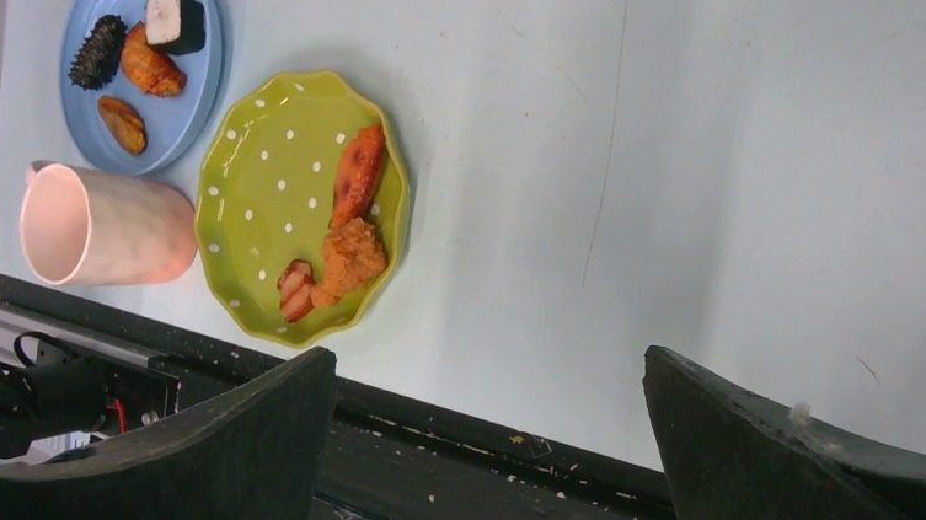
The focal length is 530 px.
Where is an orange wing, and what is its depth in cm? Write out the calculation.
Location: (151, 73)
Opposite edges: (130, 81), (163, 54)
Size in the image = sqrt((163 - 130)^2 + (81 - 54)^2) = 43 px
Physical size ≈ 3.4 cm
Depth = focal length * physical size / size in the image = 530 * 3.4 / 43 = 41.9 cm
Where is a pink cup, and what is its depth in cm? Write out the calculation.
Location: (105, 221)
Opposite edges: (101, 285), (116, 175)
Size in the image = sqrt((116 - 101)^2 + (285 - 175)^2) = 111 px
Physical size ≈ 8.3 cm
Depth = focal length * physical size / size in the image = 530 * 8.3 / 111 = 39.6 cm
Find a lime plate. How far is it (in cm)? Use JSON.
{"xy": [289, 126], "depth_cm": 39.2}
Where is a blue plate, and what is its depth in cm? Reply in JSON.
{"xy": [174, 116], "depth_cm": 44.8}
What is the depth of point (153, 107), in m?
0.459
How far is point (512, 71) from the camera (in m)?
0.329
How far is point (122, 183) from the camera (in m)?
0.396
